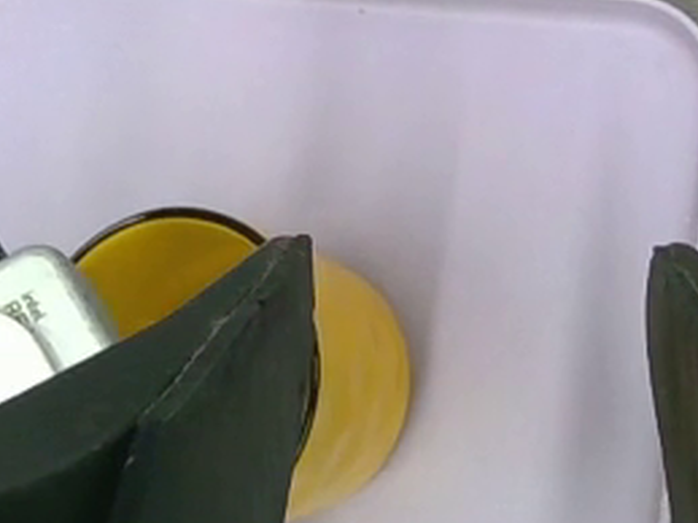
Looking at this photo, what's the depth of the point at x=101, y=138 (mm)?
About 410 millimeters
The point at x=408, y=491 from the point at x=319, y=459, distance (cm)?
About 5.3 centimeters
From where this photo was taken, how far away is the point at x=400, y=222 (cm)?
About 36.1 centimeters
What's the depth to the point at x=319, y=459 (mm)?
About 307 millimeters
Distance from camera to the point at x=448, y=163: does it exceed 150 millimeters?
Yes
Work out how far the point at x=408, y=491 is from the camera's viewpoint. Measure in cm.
About 34.9 centimeters
